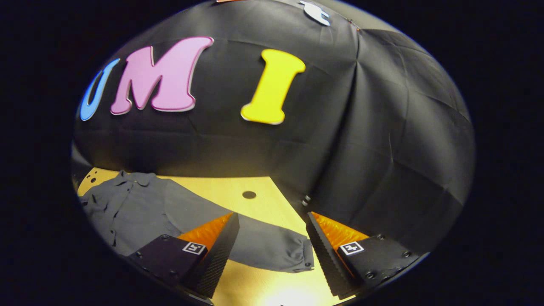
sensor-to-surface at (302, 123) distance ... 52.7 cm
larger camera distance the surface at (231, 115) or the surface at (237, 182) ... the surface at (237, 182)
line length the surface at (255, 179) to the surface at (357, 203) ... 46.9 cm
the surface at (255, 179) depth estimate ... 59.5 cm
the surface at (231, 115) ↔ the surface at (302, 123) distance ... 27.7 cm
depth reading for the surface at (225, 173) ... 56.5 cm
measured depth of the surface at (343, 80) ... 47.6 cm
